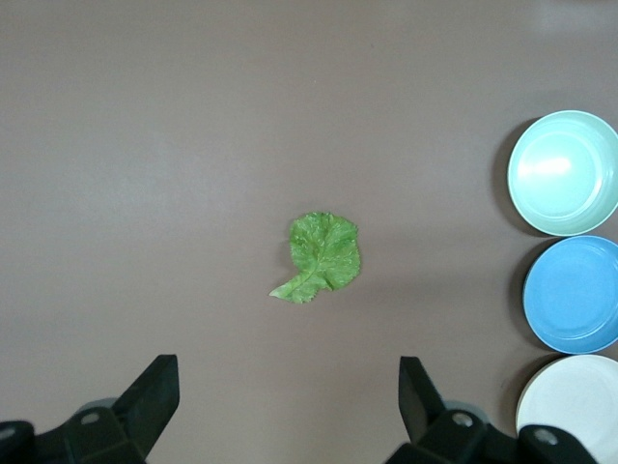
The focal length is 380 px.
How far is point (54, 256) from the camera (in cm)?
58.4
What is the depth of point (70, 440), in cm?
9.8
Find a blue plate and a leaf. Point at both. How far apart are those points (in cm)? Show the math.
Blue plate: pixel (572, 282), depth ≈ 62.3 cm
Leaf: pixel (323, 237), depth ≈ 59.0 cm
Difference in the image plane ≈ 42.7 cm
Depth difference = 62.3 - 59.0 = 3.3 cm
Straight-line distance = sqrt(difference in the image plane^2 + depth difference^2) = sqrt(42.7^2 + 3.3^2) = 42.8 cm
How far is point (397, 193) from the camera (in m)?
0.605
